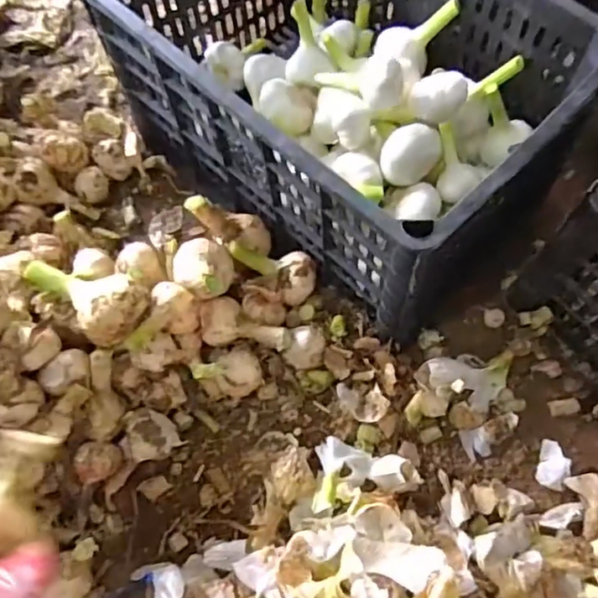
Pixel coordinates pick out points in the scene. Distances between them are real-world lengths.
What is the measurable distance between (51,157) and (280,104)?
10.59 inches

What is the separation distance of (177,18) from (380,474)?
0.537 m

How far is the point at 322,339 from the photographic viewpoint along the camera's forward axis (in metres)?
0.612

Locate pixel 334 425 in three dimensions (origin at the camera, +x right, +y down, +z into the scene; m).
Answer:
(0.039, 0.135, 0.607)

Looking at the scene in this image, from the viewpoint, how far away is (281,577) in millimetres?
490

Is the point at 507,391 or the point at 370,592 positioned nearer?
the point at 370,592

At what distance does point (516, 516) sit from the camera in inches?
21.82

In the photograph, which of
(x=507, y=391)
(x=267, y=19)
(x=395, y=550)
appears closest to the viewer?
(x=395, y=550)

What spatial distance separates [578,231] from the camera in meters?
0.502

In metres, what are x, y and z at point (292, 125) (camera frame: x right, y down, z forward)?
(-0.005, -0.184, 0.651)

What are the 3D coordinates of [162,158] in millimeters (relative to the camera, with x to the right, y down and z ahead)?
(-162, -165, 734)

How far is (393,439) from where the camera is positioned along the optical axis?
1.939ft

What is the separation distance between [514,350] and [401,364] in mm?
128

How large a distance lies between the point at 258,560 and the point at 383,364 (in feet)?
0.756

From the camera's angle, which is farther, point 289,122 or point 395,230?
point 289,122

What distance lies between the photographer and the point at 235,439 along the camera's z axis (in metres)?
0.613

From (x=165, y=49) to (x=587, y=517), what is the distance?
58.4 cm

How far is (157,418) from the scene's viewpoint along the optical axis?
22.97 inches

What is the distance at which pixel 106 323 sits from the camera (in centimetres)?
54.1

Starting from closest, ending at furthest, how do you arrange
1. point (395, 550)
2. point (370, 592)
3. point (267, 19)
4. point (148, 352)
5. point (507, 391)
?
point (370, 592) → point (395, 550) → point (148, 352) → point (507, 391) → point (267, 19)

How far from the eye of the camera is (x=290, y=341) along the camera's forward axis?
60.2cm

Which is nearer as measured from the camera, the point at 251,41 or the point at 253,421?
the point at 253,421

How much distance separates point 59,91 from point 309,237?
0.462 m
